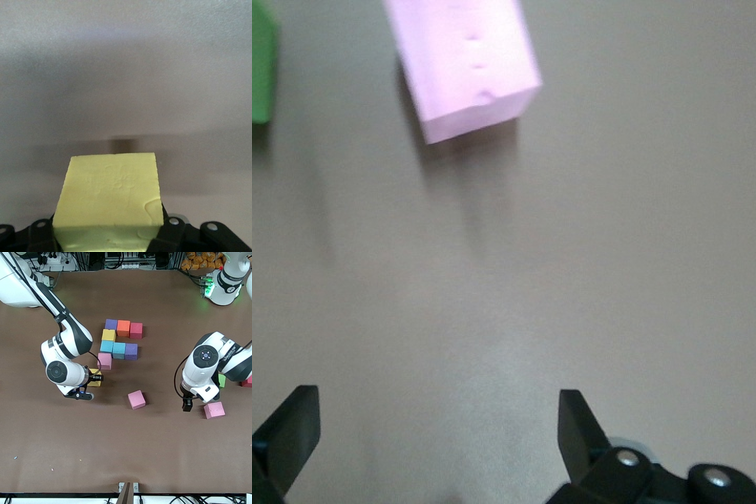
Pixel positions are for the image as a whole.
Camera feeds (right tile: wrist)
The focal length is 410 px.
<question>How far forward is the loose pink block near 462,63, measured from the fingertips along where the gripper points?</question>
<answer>1.8 inches</answer>
